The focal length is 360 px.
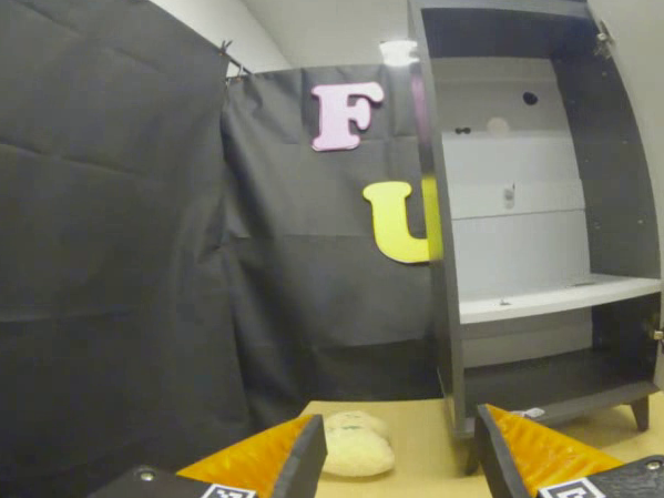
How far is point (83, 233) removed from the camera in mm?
717

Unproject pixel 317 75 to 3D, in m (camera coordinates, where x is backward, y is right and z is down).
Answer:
(-1.378, -0.088, -0.848)

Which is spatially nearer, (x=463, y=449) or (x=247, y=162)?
(x=463, y=449)

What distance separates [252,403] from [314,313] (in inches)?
18.64

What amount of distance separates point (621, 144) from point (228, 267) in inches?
46.79

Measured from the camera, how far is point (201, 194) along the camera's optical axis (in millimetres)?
1161

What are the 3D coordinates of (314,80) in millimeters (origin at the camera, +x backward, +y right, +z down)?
(-1374, -101, -819)

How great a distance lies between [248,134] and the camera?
4.217 ft

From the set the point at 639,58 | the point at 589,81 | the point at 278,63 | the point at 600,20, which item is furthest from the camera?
the point at 278,63

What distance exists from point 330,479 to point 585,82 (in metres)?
1.048

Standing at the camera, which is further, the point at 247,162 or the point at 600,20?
the point at 247,162

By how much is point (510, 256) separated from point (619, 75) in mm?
495

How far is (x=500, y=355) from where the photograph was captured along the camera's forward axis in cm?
68.1

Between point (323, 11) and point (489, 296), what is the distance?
280.6 cm

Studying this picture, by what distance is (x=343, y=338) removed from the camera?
112.2 centimetres

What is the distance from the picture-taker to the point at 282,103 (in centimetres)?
134.8

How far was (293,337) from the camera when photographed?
115.0 cm

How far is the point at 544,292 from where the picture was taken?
0.540 meters

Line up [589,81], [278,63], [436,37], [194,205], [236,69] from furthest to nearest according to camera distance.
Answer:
[278,63] > [236,69] > [194,205] > [436,37] > [589,81]

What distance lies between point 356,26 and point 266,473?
3.206 m

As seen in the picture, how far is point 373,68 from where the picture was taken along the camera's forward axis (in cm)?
135.4

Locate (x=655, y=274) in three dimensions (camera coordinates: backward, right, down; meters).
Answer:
(-0.402, 0.526, 0.061)
